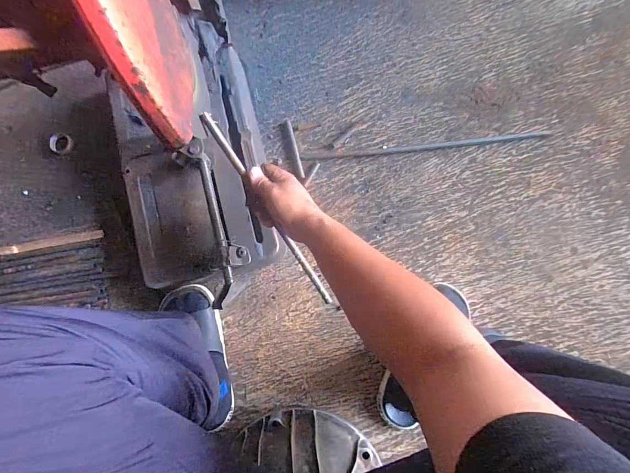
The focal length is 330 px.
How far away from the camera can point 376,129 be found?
67.7 cm

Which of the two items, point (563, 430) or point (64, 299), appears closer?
point (563, 430)

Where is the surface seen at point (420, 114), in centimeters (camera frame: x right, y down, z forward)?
(21.6, -24.8, 67.7)

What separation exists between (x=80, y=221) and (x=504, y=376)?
2.524ft

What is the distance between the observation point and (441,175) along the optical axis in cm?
66.0

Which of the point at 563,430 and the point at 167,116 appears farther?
the point at 167,116

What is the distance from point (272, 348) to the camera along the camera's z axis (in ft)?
2.105

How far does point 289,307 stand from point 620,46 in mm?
849

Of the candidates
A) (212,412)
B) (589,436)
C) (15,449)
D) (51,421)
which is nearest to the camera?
(589,436)

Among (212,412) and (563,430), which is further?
(212,412)

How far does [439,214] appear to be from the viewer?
0.654 m

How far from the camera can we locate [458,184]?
2.159 feet

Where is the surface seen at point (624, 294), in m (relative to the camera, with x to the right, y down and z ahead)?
(0.584, 0.108, 0.624)

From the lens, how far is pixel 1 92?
0.713m

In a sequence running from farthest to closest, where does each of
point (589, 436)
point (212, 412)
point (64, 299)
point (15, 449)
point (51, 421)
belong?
point (64, 299) > point (212, 412) > point (51, 421) > point (15, 449) > point (589, 436)

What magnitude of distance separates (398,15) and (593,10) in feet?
1.307

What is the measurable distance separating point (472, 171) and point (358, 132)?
239mm

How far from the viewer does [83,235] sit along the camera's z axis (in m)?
0.659

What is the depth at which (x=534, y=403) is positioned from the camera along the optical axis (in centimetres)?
25.3

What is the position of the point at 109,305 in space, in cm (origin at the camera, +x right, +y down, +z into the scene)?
(-40.0, 13.5, 64.5)

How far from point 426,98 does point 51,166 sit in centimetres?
79.4

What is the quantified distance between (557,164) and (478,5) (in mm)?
374

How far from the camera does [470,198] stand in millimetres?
653
